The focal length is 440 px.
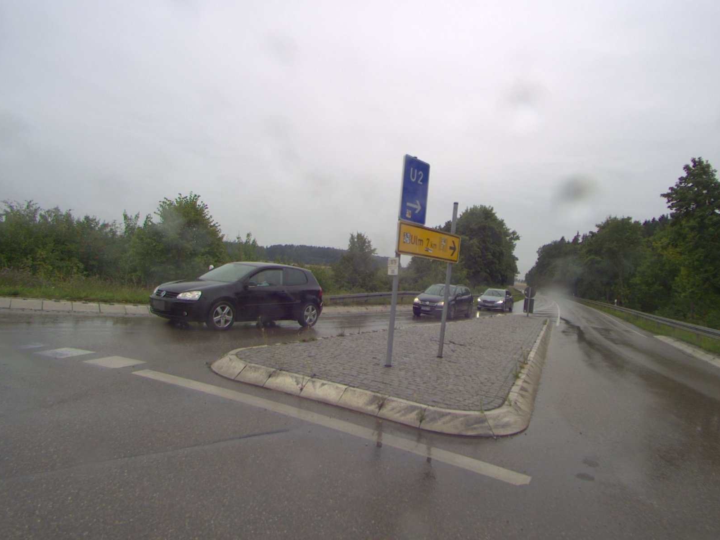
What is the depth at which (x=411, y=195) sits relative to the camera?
641cm

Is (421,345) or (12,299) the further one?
(12,299)

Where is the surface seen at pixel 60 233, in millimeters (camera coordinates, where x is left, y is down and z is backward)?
(13999, -1631, -21889)

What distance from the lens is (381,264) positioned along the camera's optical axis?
133 ft

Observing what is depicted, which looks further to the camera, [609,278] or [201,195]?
[609,278]

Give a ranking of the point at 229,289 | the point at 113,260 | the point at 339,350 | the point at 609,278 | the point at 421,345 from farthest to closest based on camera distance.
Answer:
the point at 609,278
the point at 113,260
the point at 229,289
the point at 421,345
the point at 339,350

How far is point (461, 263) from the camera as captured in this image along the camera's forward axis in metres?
7.24

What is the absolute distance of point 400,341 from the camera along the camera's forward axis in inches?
344

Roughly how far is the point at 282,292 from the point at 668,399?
309 inches

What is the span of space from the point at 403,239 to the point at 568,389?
354 cm

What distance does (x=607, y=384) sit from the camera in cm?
767

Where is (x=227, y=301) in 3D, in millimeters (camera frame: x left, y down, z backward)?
(2673, 616, -9222)

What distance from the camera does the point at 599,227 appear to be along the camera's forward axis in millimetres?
70189

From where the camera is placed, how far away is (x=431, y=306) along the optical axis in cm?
1838

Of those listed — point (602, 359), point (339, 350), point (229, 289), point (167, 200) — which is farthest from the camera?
point (167, 200)

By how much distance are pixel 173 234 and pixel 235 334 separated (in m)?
10.8

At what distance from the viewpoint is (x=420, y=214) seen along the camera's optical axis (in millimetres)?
6571

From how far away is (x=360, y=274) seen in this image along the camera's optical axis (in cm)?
3344

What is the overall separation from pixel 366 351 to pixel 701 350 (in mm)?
13825

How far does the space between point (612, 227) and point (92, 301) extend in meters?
61.5

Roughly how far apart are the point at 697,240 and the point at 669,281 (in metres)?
16.2

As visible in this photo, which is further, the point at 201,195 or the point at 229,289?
the point at 201,195

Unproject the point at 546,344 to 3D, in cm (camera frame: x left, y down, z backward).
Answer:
(-521, 199, -1203)
